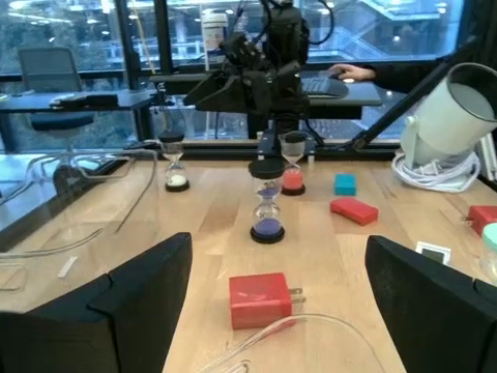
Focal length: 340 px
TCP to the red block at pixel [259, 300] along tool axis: 15.2 cm
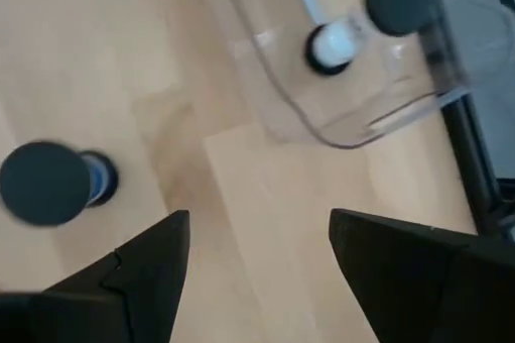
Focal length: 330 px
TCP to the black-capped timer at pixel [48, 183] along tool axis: 6.1 cm
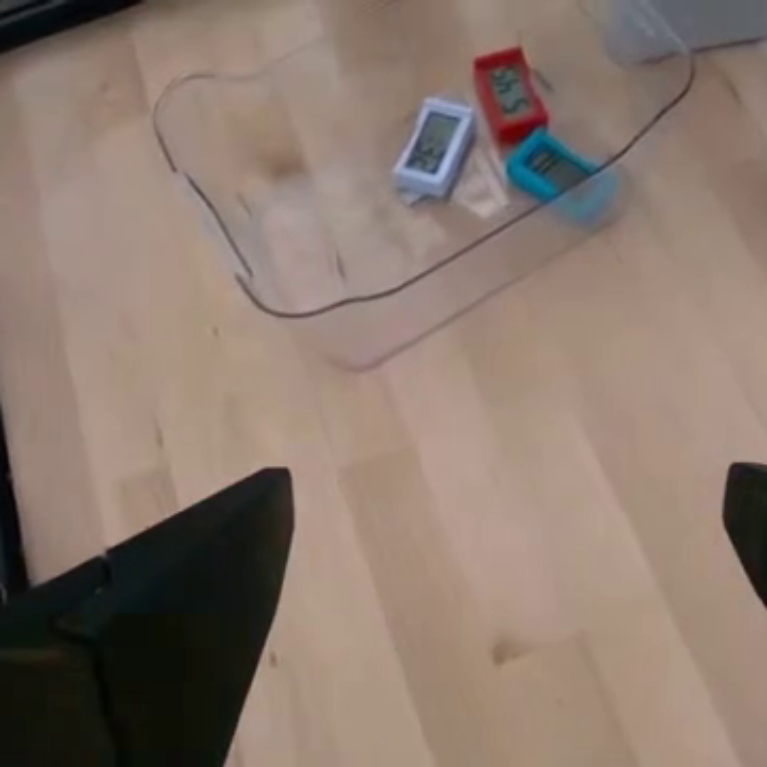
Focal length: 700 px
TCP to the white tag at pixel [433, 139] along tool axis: 38.2 cm
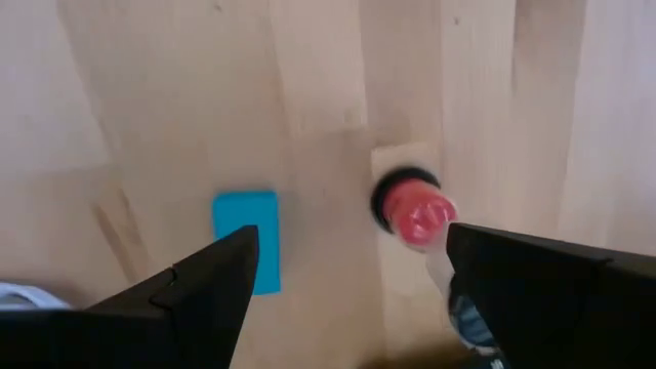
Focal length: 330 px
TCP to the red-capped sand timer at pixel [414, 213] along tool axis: 6.5 cm
